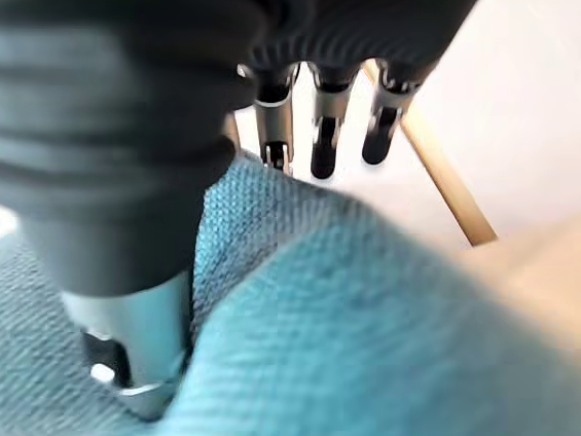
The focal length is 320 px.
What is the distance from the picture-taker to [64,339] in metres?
0.113

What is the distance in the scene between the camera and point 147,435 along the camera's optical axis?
0.073 metres

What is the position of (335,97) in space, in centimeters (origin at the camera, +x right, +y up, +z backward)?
(1.9, 5.0, -14.0)

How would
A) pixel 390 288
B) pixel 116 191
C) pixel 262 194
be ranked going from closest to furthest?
pixel 116 191
pixel 390 288
pixel 262 194

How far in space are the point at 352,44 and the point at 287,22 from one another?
0.017 m

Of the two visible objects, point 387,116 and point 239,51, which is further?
point 387,116

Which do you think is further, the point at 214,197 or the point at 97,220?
the point at 214,197

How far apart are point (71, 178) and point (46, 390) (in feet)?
0.282

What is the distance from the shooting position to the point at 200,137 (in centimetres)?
5.2

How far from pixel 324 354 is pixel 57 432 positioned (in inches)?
3.61

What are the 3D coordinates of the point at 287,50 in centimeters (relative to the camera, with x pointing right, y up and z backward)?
(-0.1, 4.2, -8.3)

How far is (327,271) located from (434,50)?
5.8cm

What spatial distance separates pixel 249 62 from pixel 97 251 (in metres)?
0.056

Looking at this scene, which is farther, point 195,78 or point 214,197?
point 214,197

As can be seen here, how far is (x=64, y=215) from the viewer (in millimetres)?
57

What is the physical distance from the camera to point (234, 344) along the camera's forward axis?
0.071 meters

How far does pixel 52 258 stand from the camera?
6.7 centimetres

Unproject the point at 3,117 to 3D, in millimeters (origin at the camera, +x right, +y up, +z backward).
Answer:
(-58, 20, -62)

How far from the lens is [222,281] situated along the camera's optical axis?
93mm

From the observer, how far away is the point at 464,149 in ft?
1.959

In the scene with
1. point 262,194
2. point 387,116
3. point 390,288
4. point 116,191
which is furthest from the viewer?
point 387,116

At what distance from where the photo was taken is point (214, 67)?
6.5 centimetres

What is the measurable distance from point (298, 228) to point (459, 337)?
0.051m
